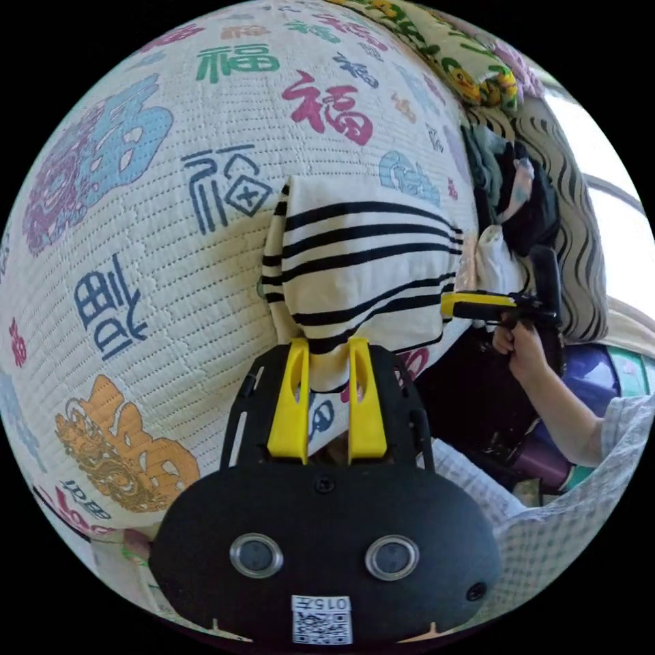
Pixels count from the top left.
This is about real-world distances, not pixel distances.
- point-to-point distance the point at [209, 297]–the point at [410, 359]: 26.2 cm
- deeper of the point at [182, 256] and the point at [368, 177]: the point at [368, 177]
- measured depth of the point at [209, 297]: 12.0 cm
